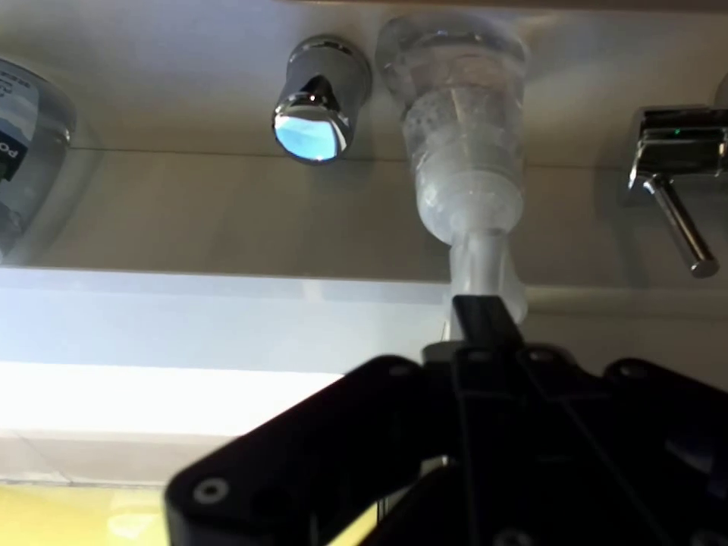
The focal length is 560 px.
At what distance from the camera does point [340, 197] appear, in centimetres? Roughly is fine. about 33 centimetres
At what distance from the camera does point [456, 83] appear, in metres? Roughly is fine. about 0.26 metres
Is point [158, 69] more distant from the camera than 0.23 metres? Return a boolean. true
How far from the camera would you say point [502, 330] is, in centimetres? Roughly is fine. about 14 centimetres
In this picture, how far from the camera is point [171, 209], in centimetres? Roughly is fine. about 32 centimetres
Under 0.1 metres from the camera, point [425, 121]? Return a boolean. false
